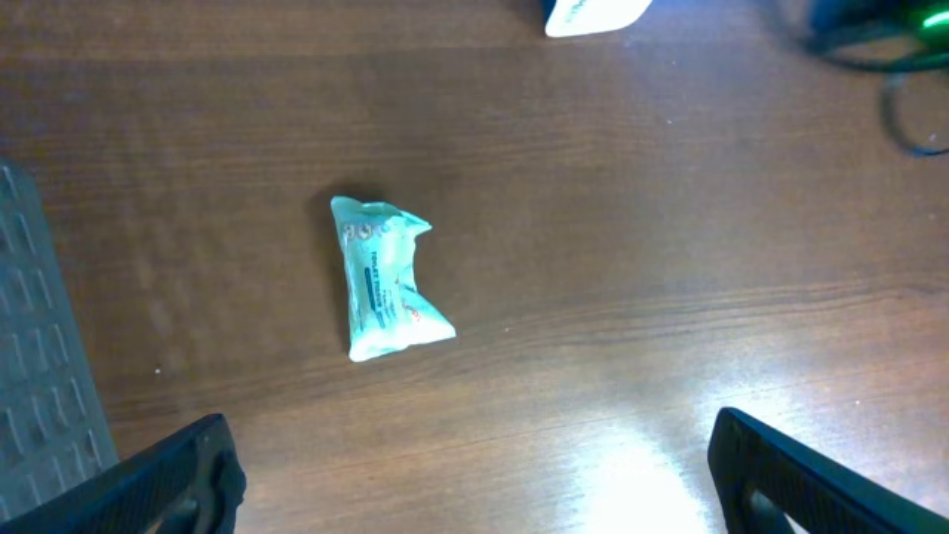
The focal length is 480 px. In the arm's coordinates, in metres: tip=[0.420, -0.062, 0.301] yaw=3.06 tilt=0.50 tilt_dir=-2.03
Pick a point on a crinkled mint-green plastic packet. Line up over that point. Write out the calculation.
Crinkled mint-green plastic packet: at (396, 321)
Spot straight below the gripper: (402, 314)
Offset right in the picture ≈ -0.005 m
Offset up in the picture ≈ -0.004 m
Picture right, in the arm's axes = (cos(yaw), sin(yaw)) = (cos(3.06), sin(3.06)) = (-0.997, 0.082)
Picture up, in the arm's axes = (-sin(yaw), cos(yaw)) = (-0.082, -0.997)
Move = offset right * picture right + offset up * picture up = -0.005 * (-0.997, 0.082) + (-0.004) * (-0.082, -0.997) = (0.005, 0.004) m
Goal = tip + move = (0.420, -0.062) + (0.005, 0.004) = (0.425, -0.058) m
Distance to move = sqrt(0.005^2 + 0.004^2) = 0.006 m
Already lined up (within 0.02 m)? 0.006 < 0.02, so yes
